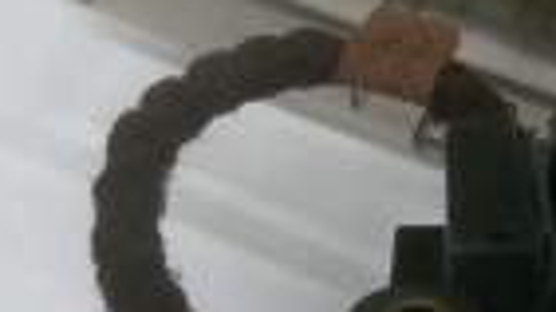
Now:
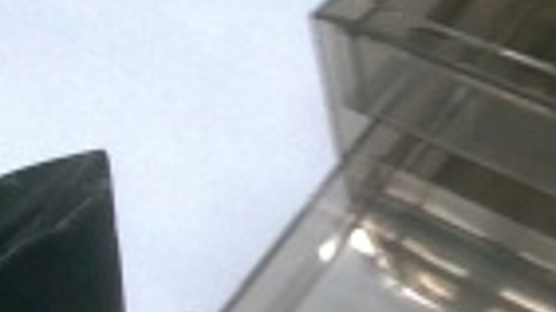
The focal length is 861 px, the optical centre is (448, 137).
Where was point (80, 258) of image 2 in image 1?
on the gripper
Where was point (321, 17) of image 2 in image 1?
out of view
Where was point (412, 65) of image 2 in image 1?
out of view
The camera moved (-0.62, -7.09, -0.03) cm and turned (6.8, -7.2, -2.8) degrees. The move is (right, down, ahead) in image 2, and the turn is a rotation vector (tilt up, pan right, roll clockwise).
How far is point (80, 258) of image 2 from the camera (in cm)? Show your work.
Match in image 1: it moves with the camera, so can't triangulate
Depth ≈ 7.7 cm
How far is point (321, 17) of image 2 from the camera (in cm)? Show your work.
Match in image 1: out of view, so can't triangulate
Depth ≈ 20.0 cm
